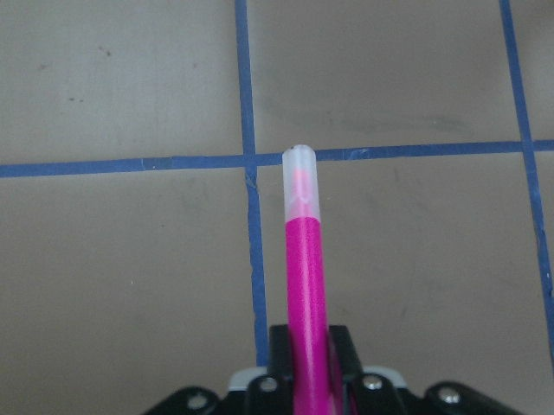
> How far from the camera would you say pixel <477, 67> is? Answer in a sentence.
I'd estimate 0.354 m.
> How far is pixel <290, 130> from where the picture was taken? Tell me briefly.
Approximately 0.333 m.
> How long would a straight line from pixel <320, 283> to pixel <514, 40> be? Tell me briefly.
Looks like 0.334 m.
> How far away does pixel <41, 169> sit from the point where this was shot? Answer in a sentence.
It's roughly 0.314 m from the lens.
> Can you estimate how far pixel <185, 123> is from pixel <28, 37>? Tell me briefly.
~0.146 m
